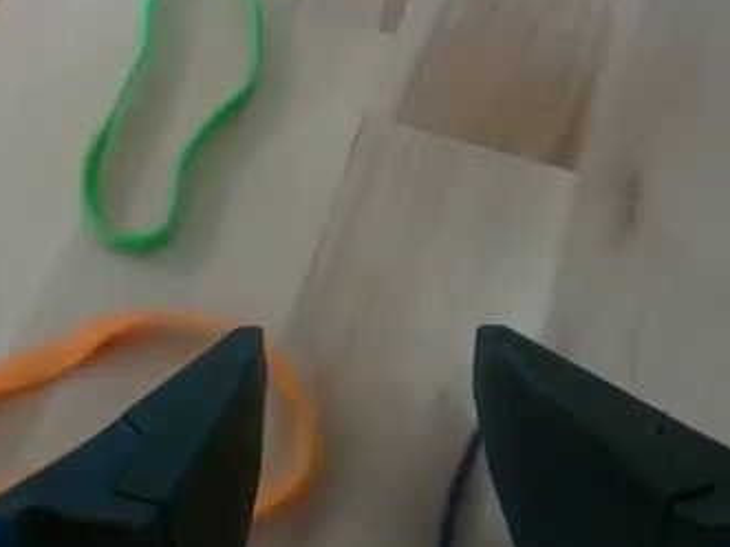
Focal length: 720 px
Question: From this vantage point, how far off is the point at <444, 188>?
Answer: Looks like 14 cm.

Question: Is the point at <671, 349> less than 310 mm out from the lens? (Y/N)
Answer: Y

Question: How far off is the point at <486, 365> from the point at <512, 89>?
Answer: Straight line: 7 cm.

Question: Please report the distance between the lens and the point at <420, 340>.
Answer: I'd say 13 cm.

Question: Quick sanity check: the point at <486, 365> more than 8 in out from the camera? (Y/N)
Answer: N

